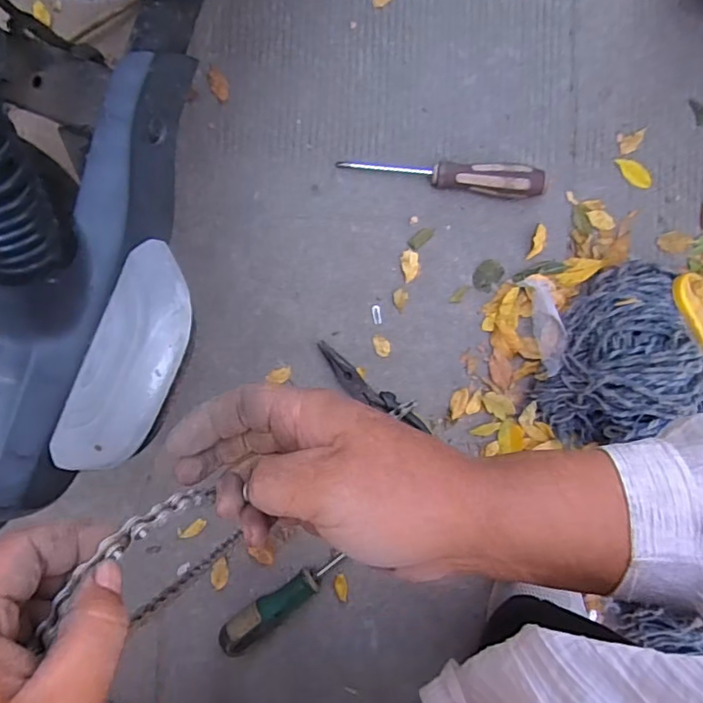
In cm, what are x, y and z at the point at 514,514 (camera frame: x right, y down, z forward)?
(6.3, 6.3, 21.3)

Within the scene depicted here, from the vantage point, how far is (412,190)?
0.565m

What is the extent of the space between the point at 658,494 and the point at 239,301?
430mm

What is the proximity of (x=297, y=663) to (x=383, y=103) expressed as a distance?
57.4 cm

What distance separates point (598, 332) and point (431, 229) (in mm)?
193

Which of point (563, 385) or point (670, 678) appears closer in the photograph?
point (670, 678)

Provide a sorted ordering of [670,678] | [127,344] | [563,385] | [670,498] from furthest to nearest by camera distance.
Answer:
[563,385]
[127,344]
[670,498]
[670,678]

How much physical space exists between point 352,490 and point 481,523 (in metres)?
0.052

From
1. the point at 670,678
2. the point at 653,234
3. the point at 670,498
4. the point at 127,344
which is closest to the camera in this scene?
the point at 670,678

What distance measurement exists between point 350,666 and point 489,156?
54.1 cm

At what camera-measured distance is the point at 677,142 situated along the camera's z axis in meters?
0.578

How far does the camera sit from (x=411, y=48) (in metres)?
0.575

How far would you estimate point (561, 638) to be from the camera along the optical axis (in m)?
0.216

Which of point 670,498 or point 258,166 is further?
point 258,166

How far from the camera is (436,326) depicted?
1.856 ft

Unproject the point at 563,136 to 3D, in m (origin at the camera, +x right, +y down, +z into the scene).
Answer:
(0.223, -0.227, 0.580)

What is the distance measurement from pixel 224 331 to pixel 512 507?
16.26 inches

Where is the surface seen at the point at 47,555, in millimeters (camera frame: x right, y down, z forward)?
(-115, 77, 208)

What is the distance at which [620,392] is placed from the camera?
48.7cm

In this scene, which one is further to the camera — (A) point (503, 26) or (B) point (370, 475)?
(A) point (503, 26)

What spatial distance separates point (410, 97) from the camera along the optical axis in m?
0.573

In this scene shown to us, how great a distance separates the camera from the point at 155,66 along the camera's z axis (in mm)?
312

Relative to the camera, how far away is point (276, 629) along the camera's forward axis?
1.774ft
